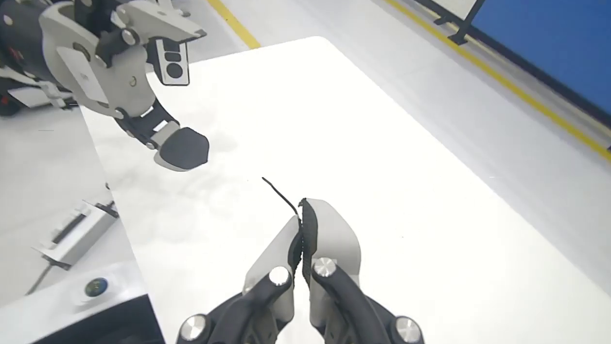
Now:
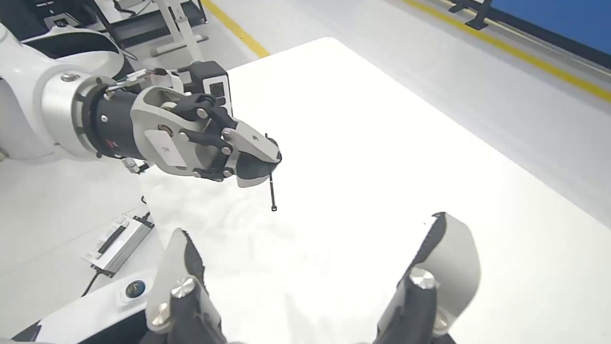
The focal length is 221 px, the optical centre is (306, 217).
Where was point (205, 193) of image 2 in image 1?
[183, 192]
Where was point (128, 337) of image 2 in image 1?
[83, 339]
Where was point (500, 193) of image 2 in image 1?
[471, 211]
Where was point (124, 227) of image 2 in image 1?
[84, 215]
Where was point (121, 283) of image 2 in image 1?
[80, 279]
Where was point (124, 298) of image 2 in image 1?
[82, 297]
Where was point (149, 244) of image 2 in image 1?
[113, 236]
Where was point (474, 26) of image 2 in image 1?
[455, 41]
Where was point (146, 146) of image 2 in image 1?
moved
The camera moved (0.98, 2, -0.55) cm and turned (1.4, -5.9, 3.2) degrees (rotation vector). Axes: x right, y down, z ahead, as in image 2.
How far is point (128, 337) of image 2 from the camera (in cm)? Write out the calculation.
Same point in image 1: (83, 339)
Lens distortion: too large to triangulate
Depth by eye ~ 56.7 cm
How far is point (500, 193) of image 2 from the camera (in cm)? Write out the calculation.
Same point in image 1: (471, 211)
Lens distortion: small
Without the rotation = (471, 211) rotated by (-1.4, 5.9, -3.2) degrees = (509, 205)
Parallax in y = 205 - 193 = 12 px
Pixels from centre = 205 - 217 = -12 px
Depth = (focal length * move down - pixels from centre * move ahead) / parallax = (221 * 2 - (-12) * (-0.55)) / 12 = (442 - 6.6) / 12 = 435.4 / 12 = 36.3 cm
